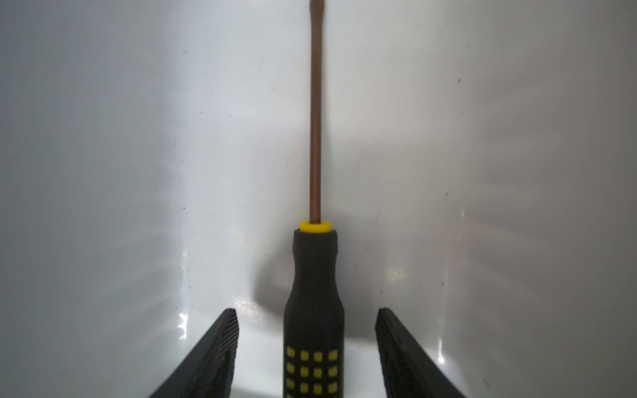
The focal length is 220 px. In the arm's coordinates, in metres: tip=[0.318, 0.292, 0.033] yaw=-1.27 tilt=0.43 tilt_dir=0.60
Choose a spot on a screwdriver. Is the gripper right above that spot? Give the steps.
Screwdriver: pixel (315, 314)
Where the gripper would land: (309, 320)
Offset right in the image ~ 0.003 m
Offset up in the image ~ 0.006 m
Image right, in the arm's axes = (cos(yaw), sin(yaw)) = (cos(-1.27), sin(-1.27)) = (0.296, -0.955)
Image up, in the arm's axes = (-sin(yaw), cos(yaw)) = (0.955, 0.296)
Move = offset right * image right + offset up * image up = 0.003 * (0.296, -0.955) + 0.006 * (0.955, 0.296) = (0.007, -0.001) m
Target = tip + move = (0.318, 0.292) + (0.007, -0.001) = (0.325, 0.291) m
Distance to move = sqrt(0.007**2 + (-0.001)**2) = 0.007 m
Lined up (within 0.02 m)? 0.007 < 0.02, so yes
